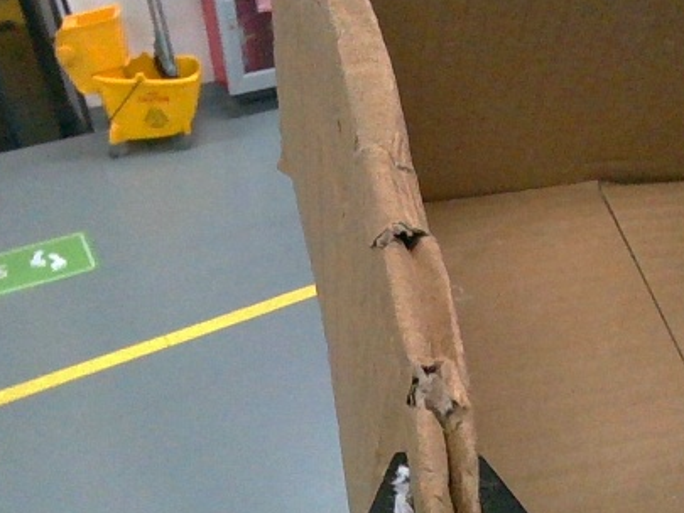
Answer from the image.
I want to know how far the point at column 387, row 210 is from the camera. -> ~101 millimetres
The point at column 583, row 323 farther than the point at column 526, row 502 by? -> ~53 millimetres
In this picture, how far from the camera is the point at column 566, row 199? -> ~359 millimetres
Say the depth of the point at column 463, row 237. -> ~344 millimetres
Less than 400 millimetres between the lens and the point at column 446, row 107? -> yes
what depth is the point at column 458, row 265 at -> ~333 millimetres
